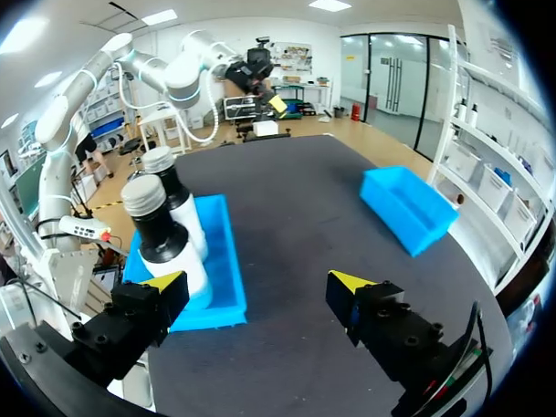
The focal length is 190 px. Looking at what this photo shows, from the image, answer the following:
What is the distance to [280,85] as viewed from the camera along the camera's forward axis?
3.64 metres

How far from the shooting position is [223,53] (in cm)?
36.5

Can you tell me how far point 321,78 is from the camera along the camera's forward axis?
12.705 ft

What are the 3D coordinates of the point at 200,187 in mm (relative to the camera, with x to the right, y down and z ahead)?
(-212, -58, 498)

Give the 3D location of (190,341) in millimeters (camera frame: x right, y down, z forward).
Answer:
(-122, 192, 207)

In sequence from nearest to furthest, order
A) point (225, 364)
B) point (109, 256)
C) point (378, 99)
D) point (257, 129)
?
1. point (225, 364)
2. point (109, 256)
3. point (257, 129)
4. point (378, 99)

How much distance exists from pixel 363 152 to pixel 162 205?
2.93 m

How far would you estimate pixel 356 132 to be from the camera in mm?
3296

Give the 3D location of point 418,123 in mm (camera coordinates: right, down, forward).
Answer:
(2695, -1588, 2678)

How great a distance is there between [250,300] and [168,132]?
335.4 cm

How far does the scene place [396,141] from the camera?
3.11m

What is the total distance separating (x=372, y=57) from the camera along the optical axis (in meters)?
2.92

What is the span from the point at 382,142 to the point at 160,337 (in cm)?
376.1

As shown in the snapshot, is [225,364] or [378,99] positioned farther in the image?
[378,99]

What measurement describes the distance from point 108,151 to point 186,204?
178.45 inches

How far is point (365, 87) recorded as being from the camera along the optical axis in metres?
3.55

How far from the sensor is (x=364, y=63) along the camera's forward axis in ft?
10.48

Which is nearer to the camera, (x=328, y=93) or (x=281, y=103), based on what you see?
(x=281, y=103)

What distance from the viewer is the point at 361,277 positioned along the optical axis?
29.4 centimetres

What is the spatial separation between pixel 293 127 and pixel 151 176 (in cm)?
357.9

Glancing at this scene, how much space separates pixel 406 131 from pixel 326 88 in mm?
2217

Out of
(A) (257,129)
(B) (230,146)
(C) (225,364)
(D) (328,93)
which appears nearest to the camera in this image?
(C) (225,364)
